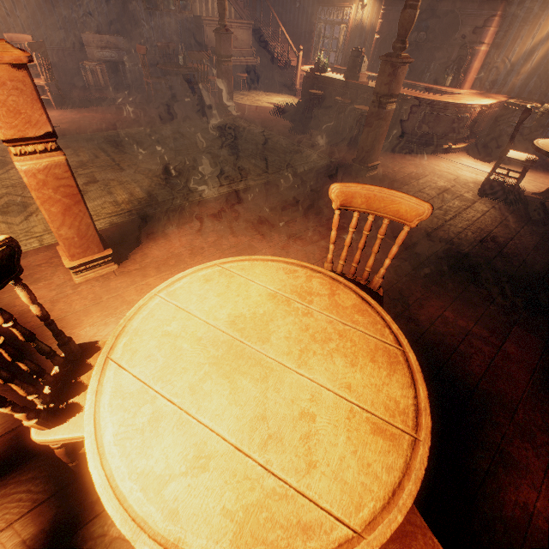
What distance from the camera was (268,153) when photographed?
5230 mm

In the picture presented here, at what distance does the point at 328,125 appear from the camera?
719 cm

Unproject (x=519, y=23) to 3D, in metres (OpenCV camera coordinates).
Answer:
(5.44, -5.58, 6.10)

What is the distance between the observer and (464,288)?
2.86 metres

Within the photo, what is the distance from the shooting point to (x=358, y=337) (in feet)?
4.37

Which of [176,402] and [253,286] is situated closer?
[176,402]

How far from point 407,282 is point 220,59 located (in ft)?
22.6

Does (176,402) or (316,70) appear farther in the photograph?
(316,70)

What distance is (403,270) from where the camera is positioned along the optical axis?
3006 millimetres

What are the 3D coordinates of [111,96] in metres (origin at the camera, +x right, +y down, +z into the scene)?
(-4.59, -5.03, 7.75)

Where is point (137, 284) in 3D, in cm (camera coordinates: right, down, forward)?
(-128, 9, 256)

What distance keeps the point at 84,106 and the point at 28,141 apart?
21.9 ft

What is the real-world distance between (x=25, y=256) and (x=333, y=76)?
7458mm

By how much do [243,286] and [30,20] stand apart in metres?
11.2

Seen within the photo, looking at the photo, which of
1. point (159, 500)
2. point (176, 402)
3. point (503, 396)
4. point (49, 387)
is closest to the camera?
point (159, 500)

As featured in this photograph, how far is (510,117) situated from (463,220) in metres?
3.85

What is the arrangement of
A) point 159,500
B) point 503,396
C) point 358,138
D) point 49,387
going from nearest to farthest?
point 159,500
point 49,387
point 503,396
point 358,138

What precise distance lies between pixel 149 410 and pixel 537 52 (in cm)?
971

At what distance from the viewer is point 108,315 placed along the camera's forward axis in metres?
2.28

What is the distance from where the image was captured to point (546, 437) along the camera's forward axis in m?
1.83

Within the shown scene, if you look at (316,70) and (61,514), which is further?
(316,70)

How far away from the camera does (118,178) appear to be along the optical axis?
4012 millimetres

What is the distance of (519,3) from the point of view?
19.6 ft
